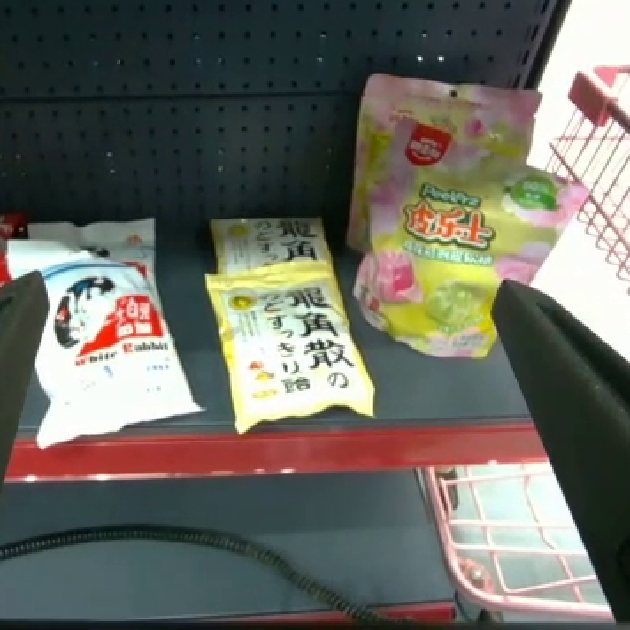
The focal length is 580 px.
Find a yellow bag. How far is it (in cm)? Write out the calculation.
Position in the image: (296, 367)
Edge pixels: (225, 359), (348, 333)
Size in pixels = √((348 − 225)² + (359 − 333)²) = 126 px
Physical size ≈ 11.9 cm
Distance = focal length × physical size ÷ size in pixels = 580 × 11.9 ÷ 126 = 54.8 cm
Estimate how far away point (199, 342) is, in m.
0.56
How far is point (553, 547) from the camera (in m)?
0.82
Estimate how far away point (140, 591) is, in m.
0.78
